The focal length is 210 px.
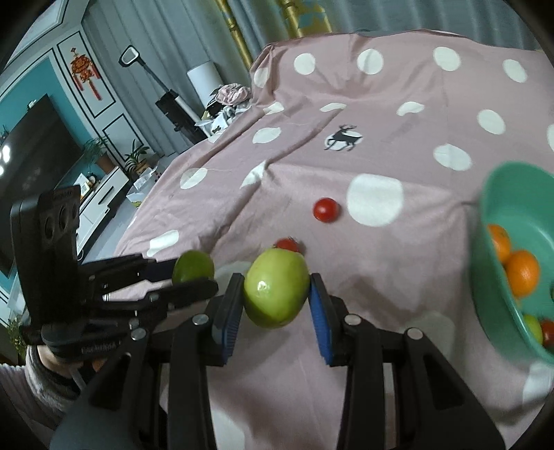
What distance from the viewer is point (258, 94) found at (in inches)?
22.43

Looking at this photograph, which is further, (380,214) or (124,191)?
(124,191)

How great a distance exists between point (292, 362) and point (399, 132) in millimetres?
389

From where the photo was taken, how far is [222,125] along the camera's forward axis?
2.200ft

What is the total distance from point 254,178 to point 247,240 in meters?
0.096

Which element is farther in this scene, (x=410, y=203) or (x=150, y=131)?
(x=150, y=131)

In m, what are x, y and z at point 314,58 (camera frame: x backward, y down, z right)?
(-0.439, -0.459, 0.099)

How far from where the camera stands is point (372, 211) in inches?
9.03

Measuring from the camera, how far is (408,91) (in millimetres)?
349

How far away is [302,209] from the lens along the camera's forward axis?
27.5 centimetres

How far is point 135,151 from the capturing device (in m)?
1.842

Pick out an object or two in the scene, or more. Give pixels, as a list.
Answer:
- bowl (499, 242)

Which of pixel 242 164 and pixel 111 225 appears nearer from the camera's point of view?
pixel 242 164

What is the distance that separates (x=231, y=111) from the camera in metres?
0.670

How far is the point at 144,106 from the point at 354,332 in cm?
228.3

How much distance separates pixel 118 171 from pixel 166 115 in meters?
0.959

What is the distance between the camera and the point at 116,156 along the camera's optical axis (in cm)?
168.3

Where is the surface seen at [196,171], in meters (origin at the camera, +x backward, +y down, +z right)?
(-0.454, -0.127, -0.190)
